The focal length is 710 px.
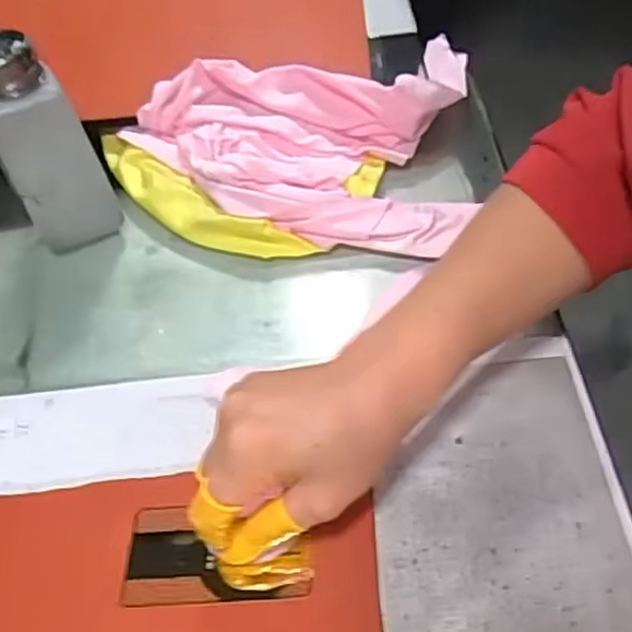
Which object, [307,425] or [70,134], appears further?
[70,134]

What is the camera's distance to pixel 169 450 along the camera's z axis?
0.383 m

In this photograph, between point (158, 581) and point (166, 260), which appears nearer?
point (158, 581)

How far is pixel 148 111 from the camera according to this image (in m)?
0.545

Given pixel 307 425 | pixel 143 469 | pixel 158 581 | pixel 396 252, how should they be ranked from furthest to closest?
pixel 396 252, pixel 143 469, pixel 158 581, pixel 307 425

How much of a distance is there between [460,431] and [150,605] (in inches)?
6.80

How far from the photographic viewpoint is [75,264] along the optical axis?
0.498 meters

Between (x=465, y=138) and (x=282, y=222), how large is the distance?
17.4 centimetres

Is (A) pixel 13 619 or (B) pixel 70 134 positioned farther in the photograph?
(B) pixel 70 134

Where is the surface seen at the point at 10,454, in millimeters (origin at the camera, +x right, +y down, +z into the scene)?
(-162, 75, 393)

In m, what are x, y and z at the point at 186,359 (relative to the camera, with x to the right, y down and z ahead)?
(-0.076, 0.027, 0.430)

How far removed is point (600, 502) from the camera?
1.081 feet

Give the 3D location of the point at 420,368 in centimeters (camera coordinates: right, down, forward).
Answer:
(4.7, 2.3, 31.3)

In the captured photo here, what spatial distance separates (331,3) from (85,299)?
0.411m

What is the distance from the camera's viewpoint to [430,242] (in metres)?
0.463

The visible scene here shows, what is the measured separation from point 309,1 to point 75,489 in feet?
1.749

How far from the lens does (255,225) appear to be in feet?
1.543

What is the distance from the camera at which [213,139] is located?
516 millimetres

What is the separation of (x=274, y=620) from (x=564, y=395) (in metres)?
0.190

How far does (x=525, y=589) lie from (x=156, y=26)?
64.4 cm

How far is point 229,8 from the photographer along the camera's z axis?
0.720 meters

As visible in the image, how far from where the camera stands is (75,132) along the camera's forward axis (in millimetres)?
468

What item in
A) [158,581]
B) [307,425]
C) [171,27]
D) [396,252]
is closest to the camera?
[307,425]
